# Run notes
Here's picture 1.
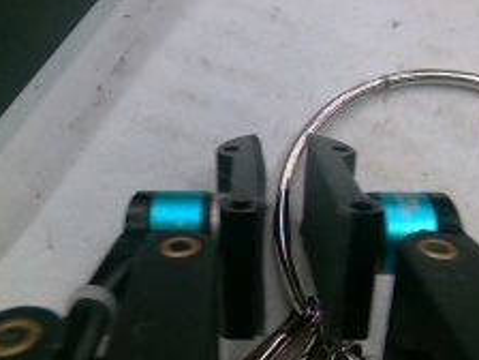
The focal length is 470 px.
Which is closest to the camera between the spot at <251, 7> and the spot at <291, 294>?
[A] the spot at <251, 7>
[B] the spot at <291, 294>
[B]
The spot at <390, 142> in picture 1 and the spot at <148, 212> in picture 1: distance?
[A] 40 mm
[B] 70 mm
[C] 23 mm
[B]
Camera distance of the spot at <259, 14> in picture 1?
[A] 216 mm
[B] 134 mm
[B]
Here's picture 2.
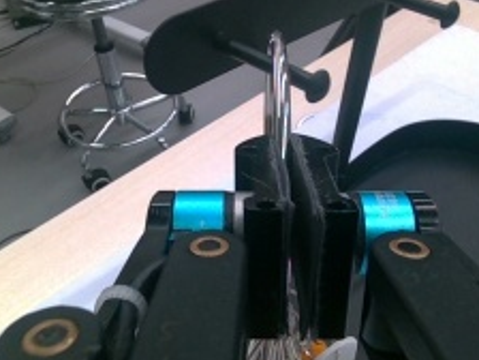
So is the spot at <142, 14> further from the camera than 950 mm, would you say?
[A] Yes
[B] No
[A]
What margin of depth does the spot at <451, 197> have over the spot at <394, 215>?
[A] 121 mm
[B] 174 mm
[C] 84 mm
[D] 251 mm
[D]
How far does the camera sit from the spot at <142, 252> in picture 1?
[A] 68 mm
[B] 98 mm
[A]
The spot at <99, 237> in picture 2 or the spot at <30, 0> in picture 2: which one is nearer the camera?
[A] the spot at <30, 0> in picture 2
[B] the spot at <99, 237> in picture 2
[B]
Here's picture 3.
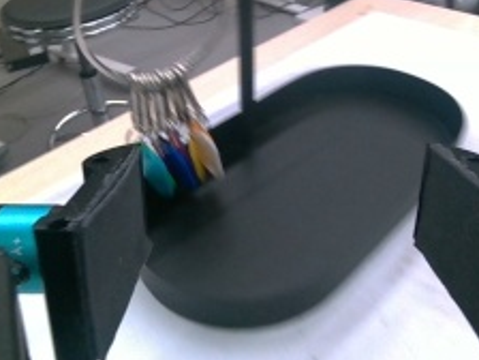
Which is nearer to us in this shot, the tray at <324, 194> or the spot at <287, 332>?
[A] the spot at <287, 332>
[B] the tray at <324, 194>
[A]
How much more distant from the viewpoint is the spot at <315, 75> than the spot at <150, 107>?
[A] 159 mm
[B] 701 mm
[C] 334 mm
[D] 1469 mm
[A]
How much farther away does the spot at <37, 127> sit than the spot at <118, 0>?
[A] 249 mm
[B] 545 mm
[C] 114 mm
[B]
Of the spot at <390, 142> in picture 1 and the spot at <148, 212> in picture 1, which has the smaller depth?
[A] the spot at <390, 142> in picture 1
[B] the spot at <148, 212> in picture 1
[B]
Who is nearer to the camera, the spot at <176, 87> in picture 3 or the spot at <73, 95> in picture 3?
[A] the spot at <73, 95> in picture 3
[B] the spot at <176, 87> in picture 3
[B]
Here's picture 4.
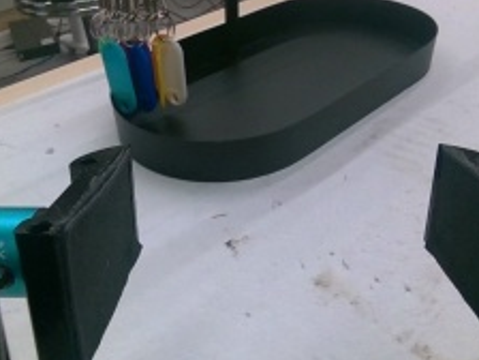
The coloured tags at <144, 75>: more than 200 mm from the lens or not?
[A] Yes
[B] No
[A]
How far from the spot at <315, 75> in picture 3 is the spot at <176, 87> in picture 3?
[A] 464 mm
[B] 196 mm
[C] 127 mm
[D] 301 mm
[B]
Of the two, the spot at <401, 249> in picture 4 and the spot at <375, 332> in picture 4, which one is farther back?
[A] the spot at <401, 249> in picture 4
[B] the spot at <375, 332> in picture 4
[A]
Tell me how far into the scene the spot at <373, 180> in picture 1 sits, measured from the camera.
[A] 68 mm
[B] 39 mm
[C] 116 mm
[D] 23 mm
[C]
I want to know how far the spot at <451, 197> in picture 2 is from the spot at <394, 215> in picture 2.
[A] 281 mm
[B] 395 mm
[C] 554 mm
[A]
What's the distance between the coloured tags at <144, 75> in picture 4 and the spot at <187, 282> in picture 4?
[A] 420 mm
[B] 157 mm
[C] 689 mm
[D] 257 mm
[B]
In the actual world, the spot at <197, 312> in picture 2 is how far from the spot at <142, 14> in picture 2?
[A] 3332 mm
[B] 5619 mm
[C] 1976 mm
[C]
